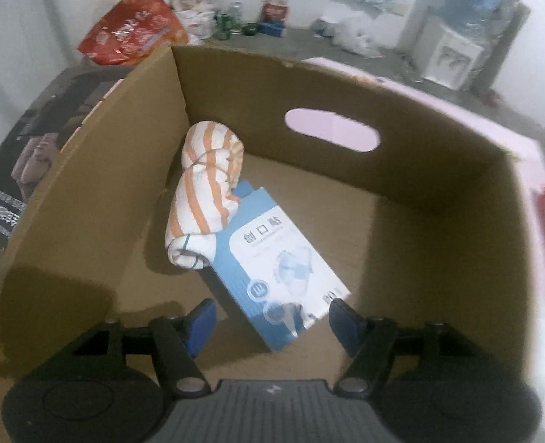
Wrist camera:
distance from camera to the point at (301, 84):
0.173m
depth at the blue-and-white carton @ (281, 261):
0.184m
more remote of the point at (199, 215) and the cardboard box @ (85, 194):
the point at (199, 215)
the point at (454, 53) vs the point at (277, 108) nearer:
the point at (277, 108)
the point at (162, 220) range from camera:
0.222m
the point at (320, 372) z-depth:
0.178m
